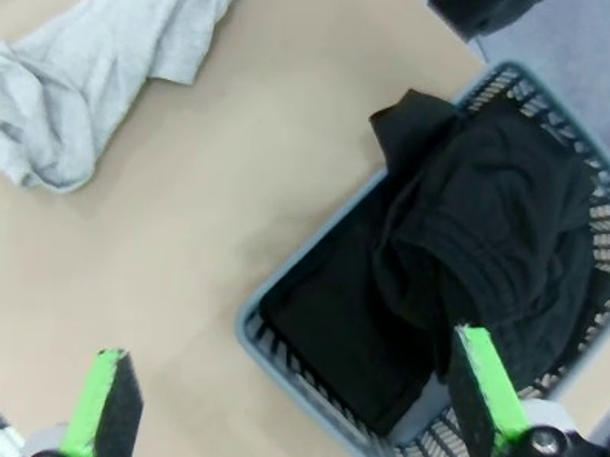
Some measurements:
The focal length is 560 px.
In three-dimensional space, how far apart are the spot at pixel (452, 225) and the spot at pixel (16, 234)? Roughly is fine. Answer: 399 millimeters
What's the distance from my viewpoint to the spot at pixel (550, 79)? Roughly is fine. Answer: 1476 millimeters
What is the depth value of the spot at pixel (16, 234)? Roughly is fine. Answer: 494 millimeters
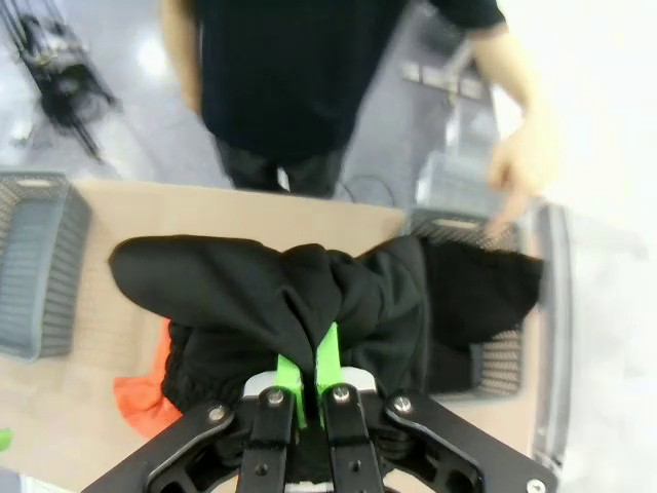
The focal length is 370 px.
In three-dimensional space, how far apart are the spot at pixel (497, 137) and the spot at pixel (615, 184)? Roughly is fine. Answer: 1081 millimeters
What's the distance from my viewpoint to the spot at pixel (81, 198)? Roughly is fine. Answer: 543 millimeters
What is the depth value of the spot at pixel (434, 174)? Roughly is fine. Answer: 1625 millimeters
